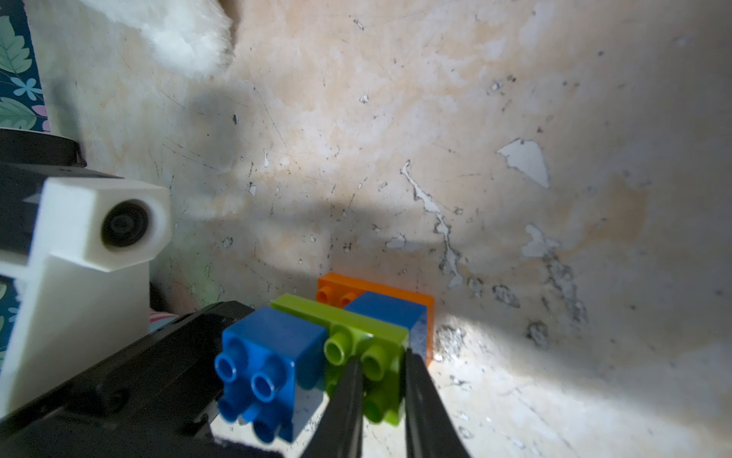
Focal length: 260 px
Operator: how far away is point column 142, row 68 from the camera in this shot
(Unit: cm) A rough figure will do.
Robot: 19
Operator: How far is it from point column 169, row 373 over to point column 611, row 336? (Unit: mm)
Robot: 170
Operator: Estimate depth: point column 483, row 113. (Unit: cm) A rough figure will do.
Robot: 9
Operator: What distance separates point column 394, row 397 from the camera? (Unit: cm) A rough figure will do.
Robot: 8
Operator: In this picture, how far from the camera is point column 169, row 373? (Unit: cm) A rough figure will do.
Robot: 11
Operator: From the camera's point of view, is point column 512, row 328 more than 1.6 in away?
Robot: yes
